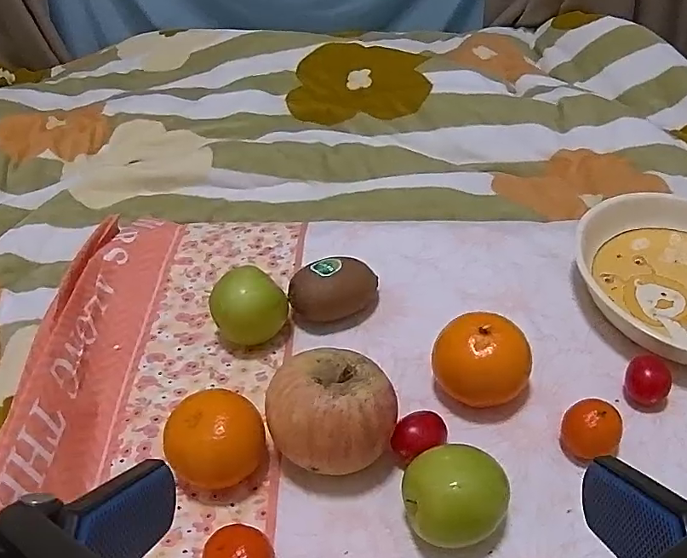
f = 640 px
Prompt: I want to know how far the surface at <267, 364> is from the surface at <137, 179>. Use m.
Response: The distance is about 0.631 m.

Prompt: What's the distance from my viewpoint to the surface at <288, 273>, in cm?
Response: Its depth is about 49.2 cm.

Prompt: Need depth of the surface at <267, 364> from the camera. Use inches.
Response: The camera is 16.6 in from the surface at <267, 364>.

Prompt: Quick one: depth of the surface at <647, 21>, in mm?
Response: The camera is 1398 mm from the surface at <647, 21>.

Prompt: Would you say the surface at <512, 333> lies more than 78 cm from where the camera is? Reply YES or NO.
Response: NO

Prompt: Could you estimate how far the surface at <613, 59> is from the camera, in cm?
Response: Depth: 116.0 cm.

